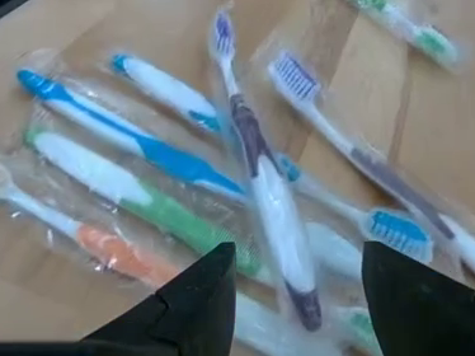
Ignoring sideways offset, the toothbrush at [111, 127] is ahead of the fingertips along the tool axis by 3.3 inches.
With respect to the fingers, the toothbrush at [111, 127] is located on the left.
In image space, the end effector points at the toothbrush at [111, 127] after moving up.
